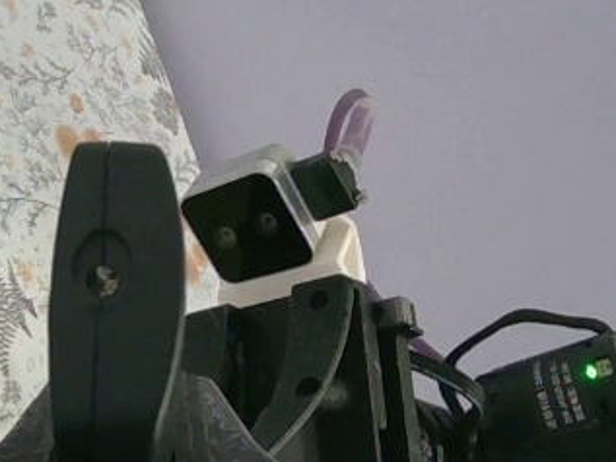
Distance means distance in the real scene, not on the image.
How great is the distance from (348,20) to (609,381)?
2.220 ft

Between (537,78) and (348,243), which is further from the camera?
(537,78)

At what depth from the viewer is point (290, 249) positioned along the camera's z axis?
1.008ft

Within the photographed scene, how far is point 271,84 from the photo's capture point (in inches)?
37.67

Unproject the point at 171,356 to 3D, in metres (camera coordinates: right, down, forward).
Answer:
(-0.014, 0.012, 0.082)

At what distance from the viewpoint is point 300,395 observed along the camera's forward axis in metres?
0.258

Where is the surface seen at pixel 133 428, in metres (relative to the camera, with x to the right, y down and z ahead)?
(-0.017, 0.019, 0.080)

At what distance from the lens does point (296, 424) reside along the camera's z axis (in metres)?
0.250

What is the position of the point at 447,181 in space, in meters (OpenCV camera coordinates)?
(0.136, -0.048, 0.894)

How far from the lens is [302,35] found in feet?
3.093

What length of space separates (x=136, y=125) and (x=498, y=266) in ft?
1.280

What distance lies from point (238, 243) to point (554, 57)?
2.055ft

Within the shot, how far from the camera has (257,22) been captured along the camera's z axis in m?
0.960

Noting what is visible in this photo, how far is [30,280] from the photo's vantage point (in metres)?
0.604

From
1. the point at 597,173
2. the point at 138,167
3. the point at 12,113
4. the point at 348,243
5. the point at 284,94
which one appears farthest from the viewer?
the point at 284,94

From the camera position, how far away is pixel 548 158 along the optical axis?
86.3 centimetres

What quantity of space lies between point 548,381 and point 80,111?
55.8 centimetres

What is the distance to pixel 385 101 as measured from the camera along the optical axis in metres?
0.914

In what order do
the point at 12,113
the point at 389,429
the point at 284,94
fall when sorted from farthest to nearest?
the point at 284,94, the point at 12,113, the point at 389,429

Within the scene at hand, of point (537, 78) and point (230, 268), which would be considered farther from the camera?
point (537, 78)

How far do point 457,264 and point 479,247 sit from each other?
0.089 ft

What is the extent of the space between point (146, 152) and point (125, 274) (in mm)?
14

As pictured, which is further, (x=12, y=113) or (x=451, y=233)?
(x=451, y=233)
